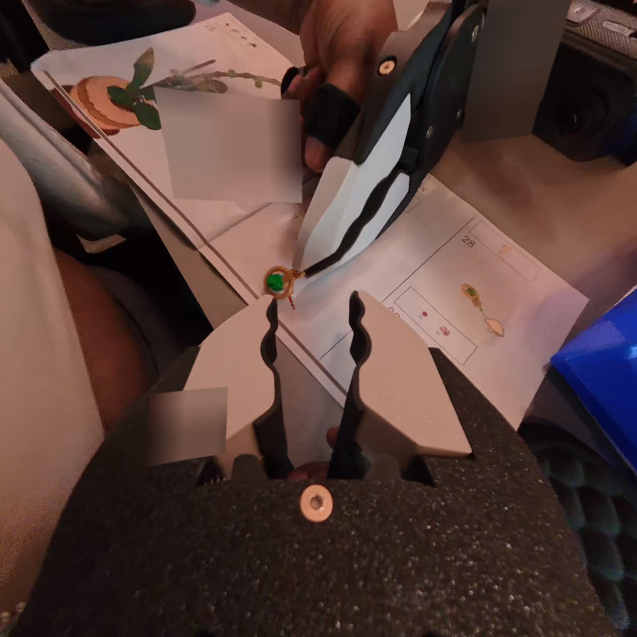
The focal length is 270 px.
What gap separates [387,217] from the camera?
0.168 meters

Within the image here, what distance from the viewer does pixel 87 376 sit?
0.107m

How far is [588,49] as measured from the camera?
0.106m

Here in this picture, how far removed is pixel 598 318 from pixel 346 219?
170 mm

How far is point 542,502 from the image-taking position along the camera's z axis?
53 millimetres

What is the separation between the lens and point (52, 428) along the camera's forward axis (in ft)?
0.230

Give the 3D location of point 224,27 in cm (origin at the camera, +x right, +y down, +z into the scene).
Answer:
(-8.7, -27.0, 24.8)

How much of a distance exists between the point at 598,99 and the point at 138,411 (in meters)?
0.206

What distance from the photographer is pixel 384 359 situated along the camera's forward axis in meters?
0.087

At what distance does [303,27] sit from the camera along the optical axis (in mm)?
155

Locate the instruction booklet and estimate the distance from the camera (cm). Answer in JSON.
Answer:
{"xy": [444, 275], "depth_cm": 18.0}

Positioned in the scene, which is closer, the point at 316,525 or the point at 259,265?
the point at 316,525

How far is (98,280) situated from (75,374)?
12.4 centimetres

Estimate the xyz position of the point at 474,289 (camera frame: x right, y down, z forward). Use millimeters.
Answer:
(104, -20, 179)

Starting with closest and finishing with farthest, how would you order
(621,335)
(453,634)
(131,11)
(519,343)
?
1. (453,634)
2. (621,335)
3. (519,343)
4. (131,11)

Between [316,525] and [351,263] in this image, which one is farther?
[351,263]

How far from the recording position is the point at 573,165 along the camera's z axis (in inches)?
9.23

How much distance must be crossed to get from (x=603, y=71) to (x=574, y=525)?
0.623ft

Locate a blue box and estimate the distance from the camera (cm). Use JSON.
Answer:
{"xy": [602, 365], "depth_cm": 11.5}
